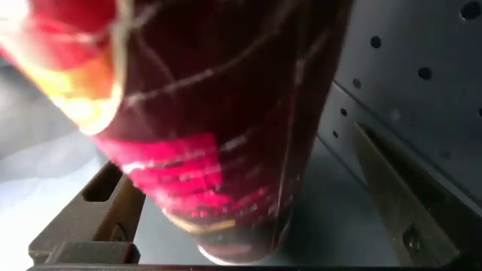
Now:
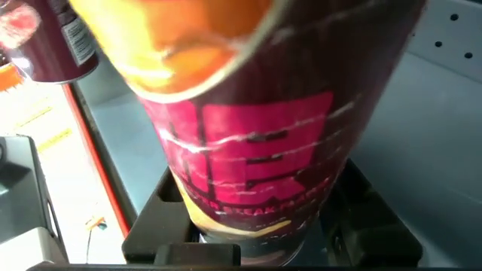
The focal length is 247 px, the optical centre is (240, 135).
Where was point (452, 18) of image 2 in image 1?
[342, 112]
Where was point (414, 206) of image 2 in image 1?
out of view
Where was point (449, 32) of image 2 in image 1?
[343, 127]
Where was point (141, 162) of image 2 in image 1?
out of view
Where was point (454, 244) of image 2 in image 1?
out of view
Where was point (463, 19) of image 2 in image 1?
[352, 119]
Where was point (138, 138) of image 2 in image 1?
out of view
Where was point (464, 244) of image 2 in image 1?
out of view
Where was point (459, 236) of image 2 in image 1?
out of view
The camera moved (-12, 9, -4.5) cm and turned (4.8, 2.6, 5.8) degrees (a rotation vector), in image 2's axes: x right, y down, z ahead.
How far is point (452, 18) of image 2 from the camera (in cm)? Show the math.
Match in image 1: (342, 112)
Lens distortion: small
Corrected for the turn = (342, 112) rotated by (-4.8, -2.6, -5.8) degrees = (327, 124)
Shift in x = 327 - 452 = -125 px
Pixels from centre = 327 - 240 = 87 px
Depth = (focal length * move right - pixels from centre * move ahead) / shift = (247 * (-12) - 87 * (-4.5)) / (-125) = (-2964 - (-391.5)) / (-125) = -2572.5 / (-125) = 20.6 cm
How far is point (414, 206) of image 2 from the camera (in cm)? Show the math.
Match in image 1: out of view, so can't triangulate
Estimated depth ~ 16.2 cm
